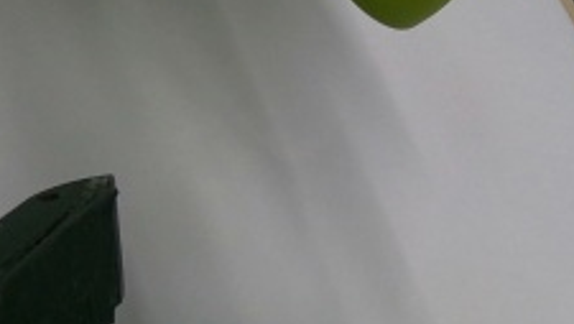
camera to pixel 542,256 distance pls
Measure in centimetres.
23.6 cm
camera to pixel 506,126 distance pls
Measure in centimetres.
26.3 cm
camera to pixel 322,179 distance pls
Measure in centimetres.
18.0 cm
